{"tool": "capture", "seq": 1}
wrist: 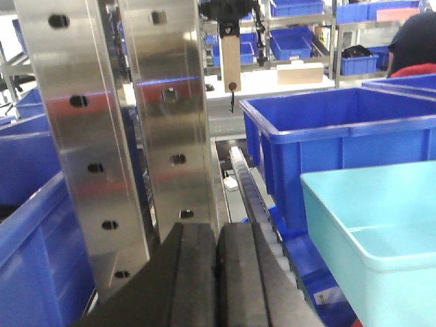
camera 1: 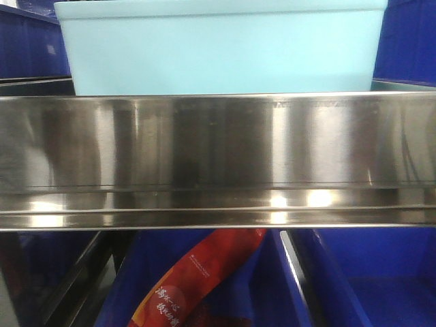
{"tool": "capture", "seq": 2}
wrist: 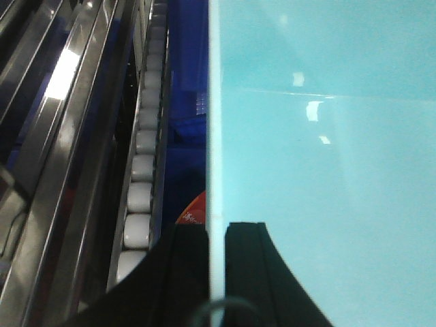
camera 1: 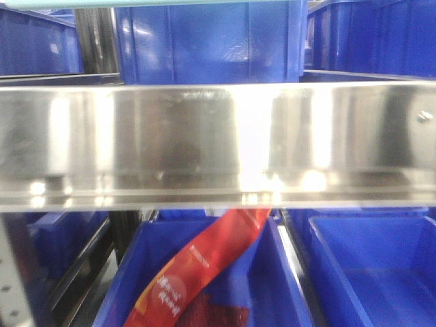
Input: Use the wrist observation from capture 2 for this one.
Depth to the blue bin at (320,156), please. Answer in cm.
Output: 22.7 centimetres
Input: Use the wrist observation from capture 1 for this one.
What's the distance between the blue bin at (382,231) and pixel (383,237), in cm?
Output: 1.1 centimetres
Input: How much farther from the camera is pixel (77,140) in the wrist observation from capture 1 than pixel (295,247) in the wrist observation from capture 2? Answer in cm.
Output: 3.3 centimetres
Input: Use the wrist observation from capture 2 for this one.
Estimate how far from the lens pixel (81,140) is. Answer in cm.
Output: 37.8 centimetres
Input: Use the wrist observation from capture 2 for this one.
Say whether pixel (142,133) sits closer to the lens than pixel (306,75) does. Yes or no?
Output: no
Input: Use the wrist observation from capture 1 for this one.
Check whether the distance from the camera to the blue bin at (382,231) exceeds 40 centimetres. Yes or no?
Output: yes
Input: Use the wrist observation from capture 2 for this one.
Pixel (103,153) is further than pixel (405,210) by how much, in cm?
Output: 15.0 centimetres
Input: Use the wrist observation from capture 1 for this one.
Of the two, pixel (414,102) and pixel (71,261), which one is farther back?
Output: pixel (414,102)
